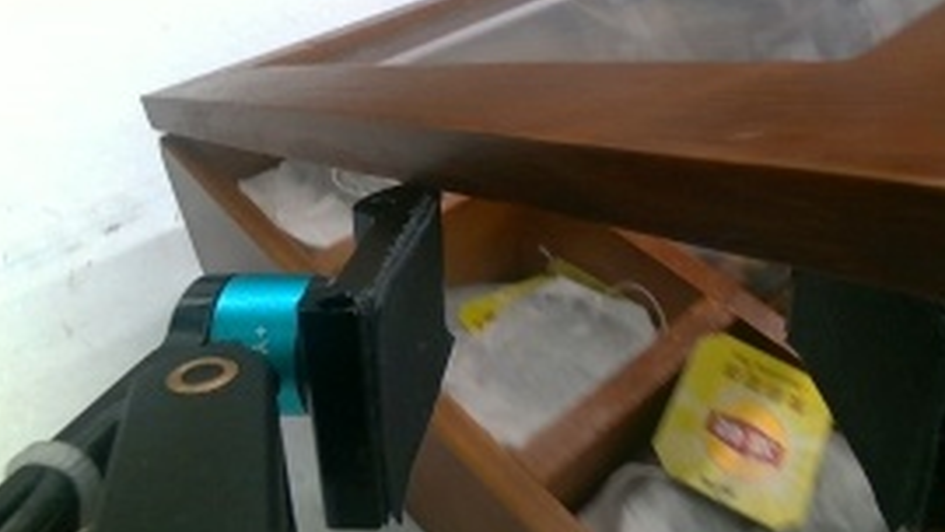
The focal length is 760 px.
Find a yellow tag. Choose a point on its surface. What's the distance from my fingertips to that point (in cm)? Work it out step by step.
Where the fingertips would meet: pixel (622, 273), depth ≈ 11.2 cm
Yellow tag: pixel (747, 421), depth ≈ 13.9 cm
Forward = object depth - fingertip depth = 13.9 - 11.2 = 2.7 cm
Right of the fingertips ≈ 2.5 cm
Down from the fingertips ≈ 2.9 cm
Straight-line distance = √(forward² + right² + down²) = √(2.7² + 2.5² + 2.9²) = 4.7 cm
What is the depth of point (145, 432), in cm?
6.1
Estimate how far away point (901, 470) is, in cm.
7.6
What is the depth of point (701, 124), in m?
0.068
